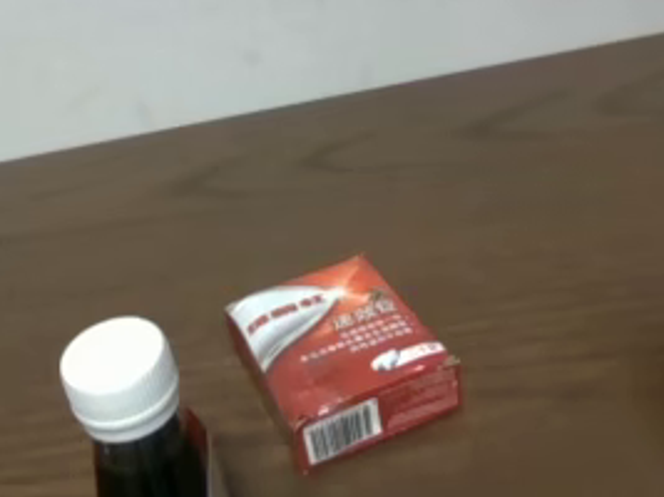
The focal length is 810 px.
Operator: Claim one: the red box seen at (339, 351) is longer than the white cap seen at (118, 366). Claim two: the red box seen at (339, 351) is shorter than the white cap seen at (118, 366). Which one can be rejected, claim one or claim two?
Robot: claim two
Operator: If a gripper is opened to exactly fit the white cap seen at (118, 366) and then used on the red box seen at (339, 351), would the opening be too wide or too narrow?
Robot: too narrow
